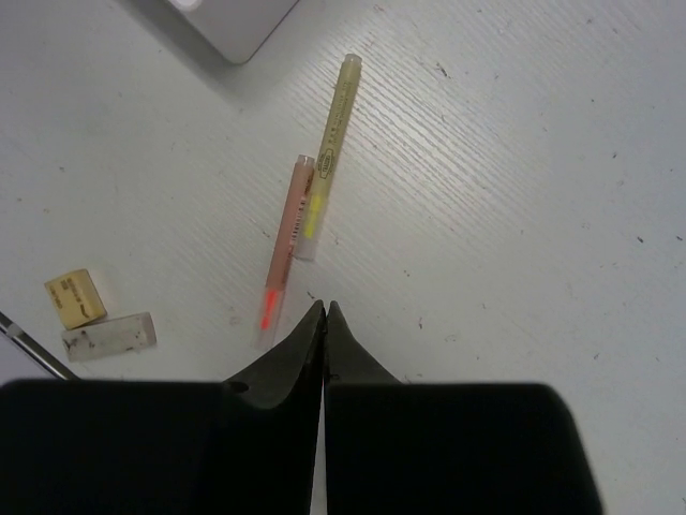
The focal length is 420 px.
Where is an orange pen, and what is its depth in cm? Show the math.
Location: (296, 199)
Edges: (261, 347), (306, 156)
Apparent size = sqrt((306 - 261)^2 + (347 - 156)^2) = 196 px
Actual size: about 12.1 cm
Depth = focal length * actual size / apparent size = 420 * 12.1 / 196 = 25.9 cm
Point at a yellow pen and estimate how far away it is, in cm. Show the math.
Location: (351, 69)
Edges: (302, 259), (355, 54)
Apparent size = sqrt((355 - 302)^2 + (259 - 54)^2) = 212 px
Actual size: about 12.1 cm
Depth = focal length * actual size / apparent size = 420 * 12.1 / 212 = 24.0 cm
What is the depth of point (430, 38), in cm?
23.9
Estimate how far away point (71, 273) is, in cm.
25.5
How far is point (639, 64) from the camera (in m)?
0.23
